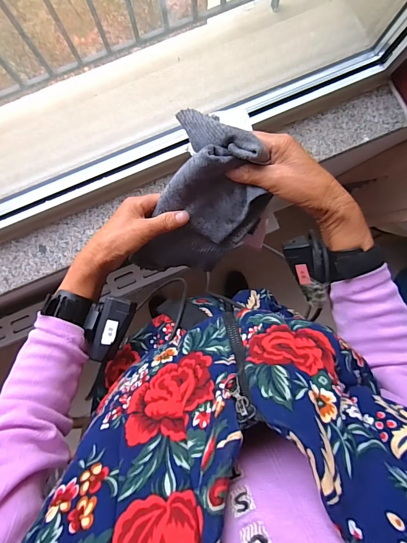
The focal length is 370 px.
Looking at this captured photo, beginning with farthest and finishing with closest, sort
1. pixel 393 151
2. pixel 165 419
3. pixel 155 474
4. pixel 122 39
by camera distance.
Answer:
pixel 122 39, pixel 393 151, pixel 165 419, pixel 155 474

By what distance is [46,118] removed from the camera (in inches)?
28.81

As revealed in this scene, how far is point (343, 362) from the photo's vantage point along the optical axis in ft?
1.002

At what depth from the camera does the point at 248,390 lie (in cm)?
22.2

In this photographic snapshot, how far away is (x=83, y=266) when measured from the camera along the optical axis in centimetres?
40.5

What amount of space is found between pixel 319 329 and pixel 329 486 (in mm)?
140

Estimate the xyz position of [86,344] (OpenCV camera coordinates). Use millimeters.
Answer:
(-128, 75, 409)

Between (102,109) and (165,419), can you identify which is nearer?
(165,419)

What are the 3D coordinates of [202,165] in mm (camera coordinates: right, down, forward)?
(-2, -115, 374)

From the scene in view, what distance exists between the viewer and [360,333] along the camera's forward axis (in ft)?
1.283

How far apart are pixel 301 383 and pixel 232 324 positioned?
0.316ft

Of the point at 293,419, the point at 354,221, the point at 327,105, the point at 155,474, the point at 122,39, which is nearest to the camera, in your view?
the point at 293,419

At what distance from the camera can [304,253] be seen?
40.8 centimetres

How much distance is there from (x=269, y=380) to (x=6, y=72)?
1.483m

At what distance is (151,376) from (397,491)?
0.172m

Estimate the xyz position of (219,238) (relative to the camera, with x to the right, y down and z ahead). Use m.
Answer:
(0.019, -0.046, 0.456)

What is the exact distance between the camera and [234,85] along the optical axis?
70.5 cm

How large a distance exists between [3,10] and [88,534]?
1365mm

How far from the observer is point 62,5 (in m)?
1.062

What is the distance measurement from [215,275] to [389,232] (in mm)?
598

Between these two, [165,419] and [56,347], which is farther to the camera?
[56,347]

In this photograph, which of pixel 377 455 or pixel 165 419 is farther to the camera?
pixel 165 419

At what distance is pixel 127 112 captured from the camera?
2.329 ft
